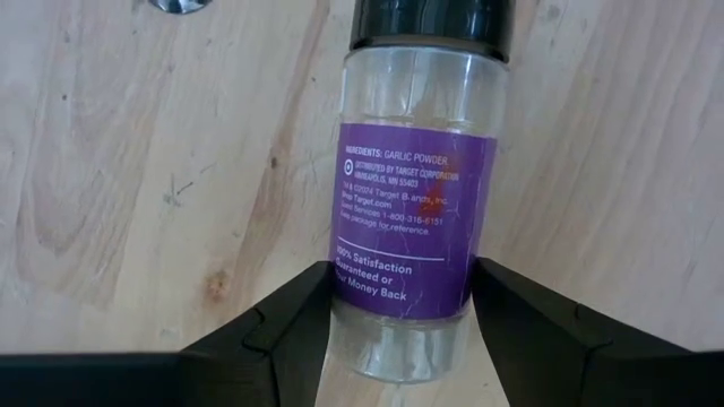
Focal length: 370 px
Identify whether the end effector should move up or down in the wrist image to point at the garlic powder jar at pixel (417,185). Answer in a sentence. In the wrist camera frame, the gripper points at the garlic powder jar at pixel (417,185) by going up.
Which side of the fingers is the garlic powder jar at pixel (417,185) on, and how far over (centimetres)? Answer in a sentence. In the left-right direction, the garlic powder jar at pixel (417,185) is displaced from the claw by 0.4 centimeters to the right.
